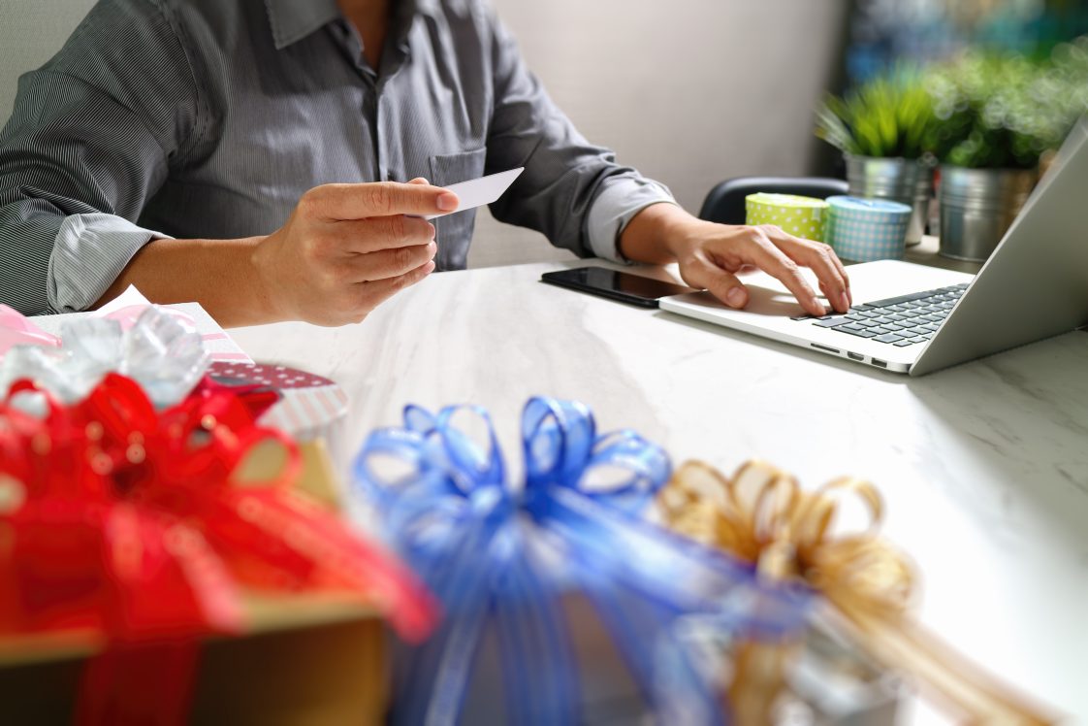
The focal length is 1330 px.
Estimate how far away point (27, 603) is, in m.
0.53
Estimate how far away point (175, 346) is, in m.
0.72
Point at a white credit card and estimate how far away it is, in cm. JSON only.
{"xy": [481, 190], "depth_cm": 88.9}
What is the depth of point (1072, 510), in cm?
73.1
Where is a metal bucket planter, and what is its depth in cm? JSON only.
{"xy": [979, 208], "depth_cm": 131.7}
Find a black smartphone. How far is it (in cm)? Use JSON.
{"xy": [615, 285], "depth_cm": 110.9}
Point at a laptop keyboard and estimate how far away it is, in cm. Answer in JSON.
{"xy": [894, 315], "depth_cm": 101.1}
